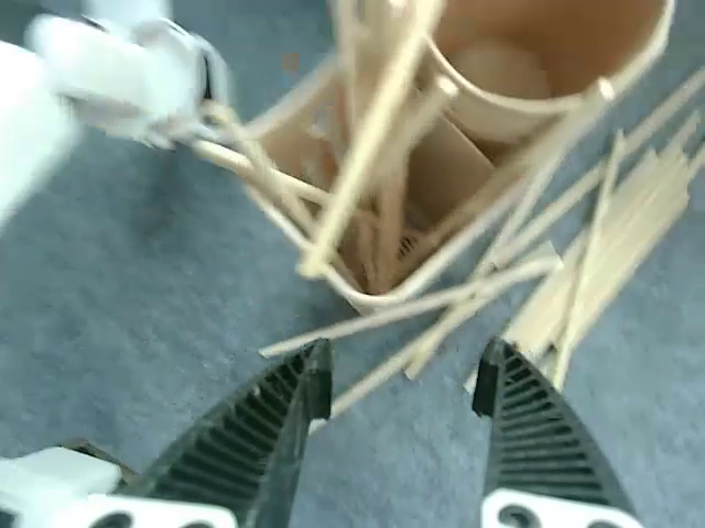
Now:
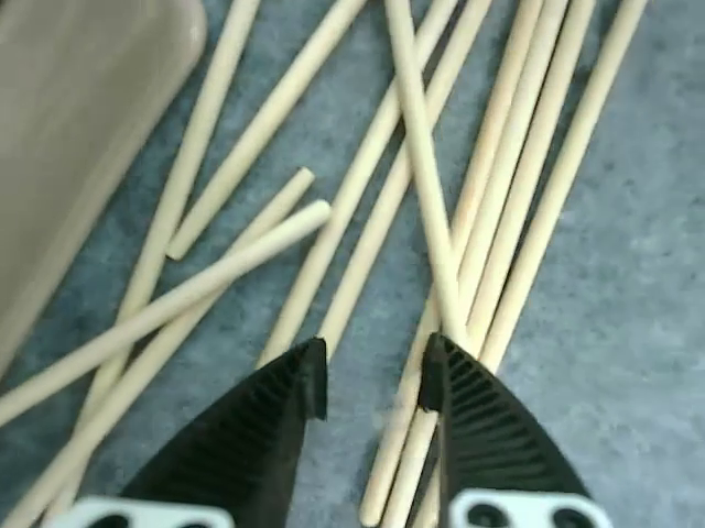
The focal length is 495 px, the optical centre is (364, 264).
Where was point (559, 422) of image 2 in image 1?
[629, 379]
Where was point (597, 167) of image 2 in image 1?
[663, 275]
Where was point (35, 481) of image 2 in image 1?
[403, 343]
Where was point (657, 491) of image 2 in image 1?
[670, 424]
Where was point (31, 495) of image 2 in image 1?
[402, 347]
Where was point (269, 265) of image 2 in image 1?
[515, 281]
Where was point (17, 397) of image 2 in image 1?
[412, 305]
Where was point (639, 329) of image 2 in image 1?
[672, 348]
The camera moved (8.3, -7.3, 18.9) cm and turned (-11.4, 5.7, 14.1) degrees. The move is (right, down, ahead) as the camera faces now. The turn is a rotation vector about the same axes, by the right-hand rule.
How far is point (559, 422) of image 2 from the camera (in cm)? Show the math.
Same point in image 1: (629, 379)
Lens distortion: small
With the camera's turn undone = (629, 379) rotated by (11.4, -5.7, -14.1) degrees = (573, 219)
Shift in y = 219 - 422 = -203 px
Pixels from centre = 219 - 264 = -45 px
Depth = (focal length * move down - pixels from centre * move ahead) / shift = (495 * (-7.3) - (-45) * 18.9) / (-203) = (-3613.5 - (-850.5)) / (-203) = -2763 / (-203) = 13.6 cm
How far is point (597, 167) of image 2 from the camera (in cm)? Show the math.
Same point in image 1: (663, 275)
Lens distortion: small
With the camera's turn undone = (663, 275) rotated by (11.4, -5.7, -14.1) degrees = (589, 112)
Shift in y = 112 - 167 = -55 px
Pixels from centre = 112 - 264 = -152 px
Depth = (focal length * move down - pixels from centre * move ahead) / shift = (495 * (-7.3) - (-152) * 18.9) / (-55) = (-3613.5 - (-2872.8)) / (-55) = -740.7 / (-55) = 13.5 cm
